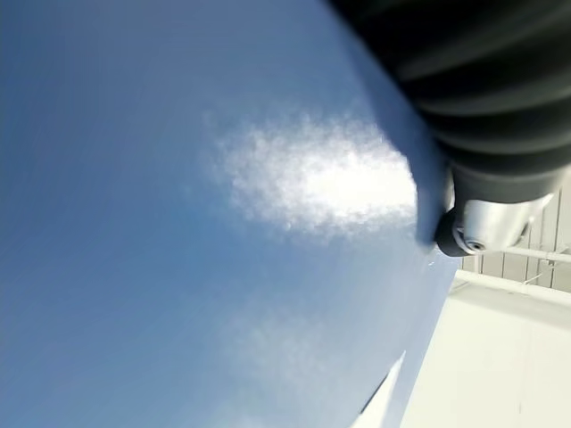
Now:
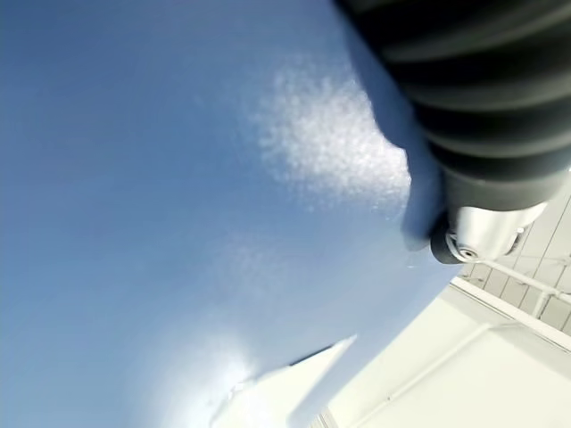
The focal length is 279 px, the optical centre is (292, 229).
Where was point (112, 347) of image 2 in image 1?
out of view
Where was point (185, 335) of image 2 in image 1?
out of view
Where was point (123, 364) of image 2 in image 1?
out of view
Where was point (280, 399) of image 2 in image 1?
out of view
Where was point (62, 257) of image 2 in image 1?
out of view
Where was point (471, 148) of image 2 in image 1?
on the gripper
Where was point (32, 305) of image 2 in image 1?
out of view
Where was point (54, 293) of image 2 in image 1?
out of view
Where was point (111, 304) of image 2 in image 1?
out of view
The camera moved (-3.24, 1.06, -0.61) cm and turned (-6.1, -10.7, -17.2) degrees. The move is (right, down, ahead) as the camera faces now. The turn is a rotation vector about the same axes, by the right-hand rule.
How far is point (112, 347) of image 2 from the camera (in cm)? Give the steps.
Same point in image 1: out of view, so can't triangulate
Depth by eye ≈ 8.4 cm
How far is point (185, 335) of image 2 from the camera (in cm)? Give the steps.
Same point in image 1: out of view, so can't triangulate
Depth by eye ≈ 9.8 cm
